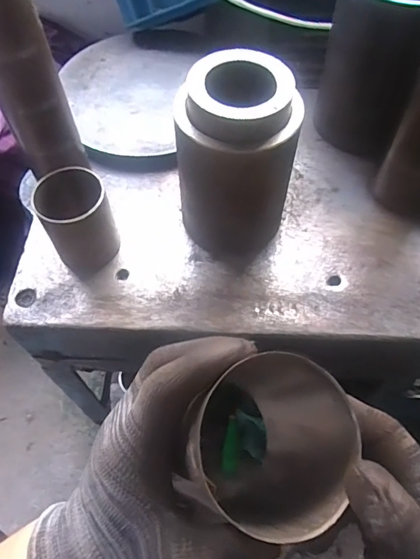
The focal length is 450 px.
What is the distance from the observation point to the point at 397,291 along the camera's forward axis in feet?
1.515

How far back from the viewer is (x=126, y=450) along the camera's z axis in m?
0.236

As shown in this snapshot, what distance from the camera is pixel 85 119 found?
576 millimetres

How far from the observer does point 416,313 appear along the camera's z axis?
448mm

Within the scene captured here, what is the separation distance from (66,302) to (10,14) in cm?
25.9

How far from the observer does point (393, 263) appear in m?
0.480

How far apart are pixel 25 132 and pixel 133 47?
285 mm

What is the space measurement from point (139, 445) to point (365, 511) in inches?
4.57

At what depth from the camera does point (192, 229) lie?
1.590 feet

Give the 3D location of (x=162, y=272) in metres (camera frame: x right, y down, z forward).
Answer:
(-0.051, -0.008, 0.480)

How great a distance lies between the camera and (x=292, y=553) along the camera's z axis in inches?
28.83

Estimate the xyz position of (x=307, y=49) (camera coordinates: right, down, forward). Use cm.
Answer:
(14.3, -33.9, 65.8)

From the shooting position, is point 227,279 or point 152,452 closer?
point 152,452

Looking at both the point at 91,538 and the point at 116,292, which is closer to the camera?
the point at 91,538

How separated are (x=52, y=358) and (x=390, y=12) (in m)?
0.513

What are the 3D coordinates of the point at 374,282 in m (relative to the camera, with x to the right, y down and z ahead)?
(0.173, 0.003, 0.469)

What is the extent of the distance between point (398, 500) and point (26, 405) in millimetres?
768

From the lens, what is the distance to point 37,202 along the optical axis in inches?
17.01

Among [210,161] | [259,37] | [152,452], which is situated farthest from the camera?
[259,37]

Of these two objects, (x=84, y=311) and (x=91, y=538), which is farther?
(x=84, y=311)

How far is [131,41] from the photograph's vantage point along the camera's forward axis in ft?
2.159

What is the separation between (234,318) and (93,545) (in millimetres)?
248

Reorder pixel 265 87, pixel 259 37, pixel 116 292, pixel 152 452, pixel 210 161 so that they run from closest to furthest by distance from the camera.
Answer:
pixel 152 452, pixel 265 87, pixel 210 161, pixel 116 292, pixel 259 37
